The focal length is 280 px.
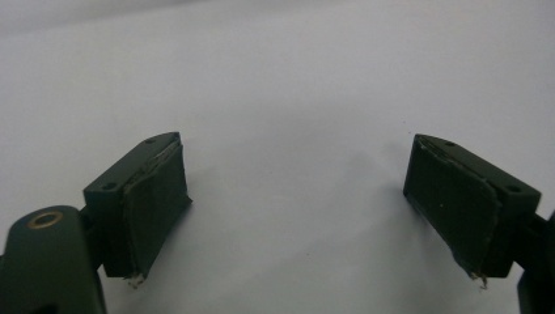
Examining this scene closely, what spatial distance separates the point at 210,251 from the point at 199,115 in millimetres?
58

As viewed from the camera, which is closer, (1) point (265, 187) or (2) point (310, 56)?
(1) point (265, 187)

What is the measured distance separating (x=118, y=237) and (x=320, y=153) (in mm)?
76

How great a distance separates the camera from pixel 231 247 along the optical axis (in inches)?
3.76

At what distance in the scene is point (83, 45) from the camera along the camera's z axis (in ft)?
0.48

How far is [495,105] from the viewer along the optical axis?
0.13m

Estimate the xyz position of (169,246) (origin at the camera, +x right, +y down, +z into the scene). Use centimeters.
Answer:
(-3.6, 3.1, 9.5)

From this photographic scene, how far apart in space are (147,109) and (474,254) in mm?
126

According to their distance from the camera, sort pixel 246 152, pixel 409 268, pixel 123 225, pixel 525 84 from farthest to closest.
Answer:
pixel 525 84
pixel 246 152
pixel 409 268
pixel 123 225

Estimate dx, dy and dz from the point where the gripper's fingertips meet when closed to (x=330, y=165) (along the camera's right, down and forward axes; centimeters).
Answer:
(1.1, -0.3, 0.0)

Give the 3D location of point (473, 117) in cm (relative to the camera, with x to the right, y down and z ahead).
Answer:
(8.7, -1.7, 12.5)

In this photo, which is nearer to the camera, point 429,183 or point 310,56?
point 429,183

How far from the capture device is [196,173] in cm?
11.0

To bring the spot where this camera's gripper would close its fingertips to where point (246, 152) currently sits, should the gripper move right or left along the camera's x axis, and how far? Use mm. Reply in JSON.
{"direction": "left", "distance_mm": 23}

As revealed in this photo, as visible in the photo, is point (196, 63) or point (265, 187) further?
point (196, 63)

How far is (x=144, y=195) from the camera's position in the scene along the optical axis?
0.07 metres

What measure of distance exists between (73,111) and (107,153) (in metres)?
0.03

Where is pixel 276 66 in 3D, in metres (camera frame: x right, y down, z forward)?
(0.000, -0.044, 0.139)

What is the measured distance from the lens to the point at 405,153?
11.8cm

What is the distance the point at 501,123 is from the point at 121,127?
0.17 meters

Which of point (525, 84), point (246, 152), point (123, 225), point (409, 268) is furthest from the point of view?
point (525, 84)

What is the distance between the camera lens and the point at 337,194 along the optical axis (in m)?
0.11

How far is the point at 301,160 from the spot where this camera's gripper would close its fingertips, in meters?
0.005

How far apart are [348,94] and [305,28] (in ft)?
0.18

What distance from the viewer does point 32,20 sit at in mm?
159

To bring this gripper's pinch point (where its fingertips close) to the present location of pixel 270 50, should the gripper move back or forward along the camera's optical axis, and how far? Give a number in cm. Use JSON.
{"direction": "forward", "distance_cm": 3.4}

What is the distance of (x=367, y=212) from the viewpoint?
10.3 centimetres
